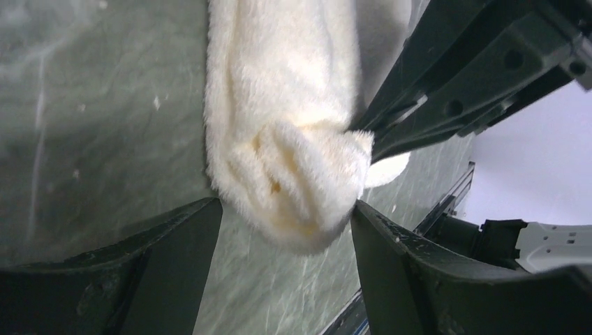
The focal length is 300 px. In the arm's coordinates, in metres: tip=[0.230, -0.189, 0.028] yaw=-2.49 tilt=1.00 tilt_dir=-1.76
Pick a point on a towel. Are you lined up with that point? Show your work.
Towel: at (288, 169)
Where the gripper would land, going straight down: (282, 204)
Error right in the picture ≈ -0.005 m
Error up in the picture ≈ 0.020 m
Picture right, in the arm's axes = (cos(yaw), sin(yaw)) = (cos(-2.49), sin(-2.49)) = (-0.795, -0.606)
Picture up, in the arm's axes = (-sin(yaw), cos(yaw)) = (0.606, -0.795)
Move = error right * picture right + error up * picture up = -0.005 * (-0.795, -0.606) + 0.020 * (0.606, -0.795) = (0.016, -0.013) m
Target = tip + move = (0.230, -0.189) + (0.016, -0.013) = (0.246, -0.202) m
Length of the move = sqrt(0.016^2 + (-0.013)^2) = 0.021 m
Lined up (within 0.02 m)? 0.021 >= 0.02, so no
